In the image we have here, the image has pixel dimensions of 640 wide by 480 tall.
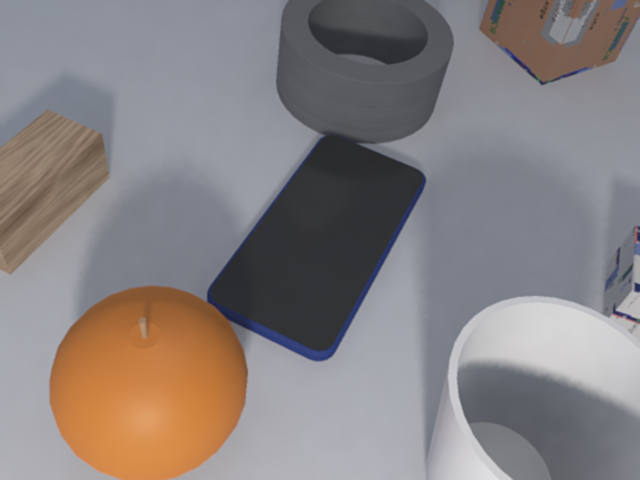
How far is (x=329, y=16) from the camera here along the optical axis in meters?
0.453

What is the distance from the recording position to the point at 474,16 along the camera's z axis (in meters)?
0.536

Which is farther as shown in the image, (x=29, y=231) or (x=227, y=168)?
(x=227, y=168)

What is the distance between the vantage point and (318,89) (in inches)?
15.94

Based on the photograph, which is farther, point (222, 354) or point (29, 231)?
point (29, 231)

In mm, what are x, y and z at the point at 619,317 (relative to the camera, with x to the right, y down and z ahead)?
(154, 40, 348)

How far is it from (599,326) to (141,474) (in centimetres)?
18.0

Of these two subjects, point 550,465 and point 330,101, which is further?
point 330,101

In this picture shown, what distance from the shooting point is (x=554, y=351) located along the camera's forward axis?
274mm

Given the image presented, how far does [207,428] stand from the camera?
247 mm

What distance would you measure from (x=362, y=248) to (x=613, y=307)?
133 millimetres

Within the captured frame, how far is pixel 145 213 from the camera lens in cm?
37.1

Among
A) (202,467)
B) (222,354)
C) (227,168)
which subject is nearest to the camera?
(222,354)

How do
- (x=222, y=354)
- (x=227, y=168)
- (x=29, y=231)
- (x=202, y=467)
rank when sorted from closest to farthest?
(x=222, y=354), (x=202, y=467), (x=29, y=231), (x=227, y=168)

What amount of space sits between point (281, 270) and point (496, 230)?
0.132 meters

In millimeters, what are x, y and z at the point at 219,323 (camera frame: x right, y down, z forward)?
(-39, 33, 264)

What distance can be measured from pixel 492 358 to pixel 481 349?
1.3 cm

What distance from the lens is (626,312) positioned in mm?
344

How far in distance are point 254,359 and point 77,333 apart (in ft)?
0.313

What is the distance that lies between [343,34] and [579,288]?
9.15 inches

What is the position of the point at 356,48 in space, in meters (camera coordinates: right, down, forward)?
(0.026, -0.136, 0.481)

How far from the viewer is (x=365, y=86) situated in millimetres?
393

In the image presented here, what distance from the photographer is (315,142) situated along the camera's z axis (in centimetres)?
42.3
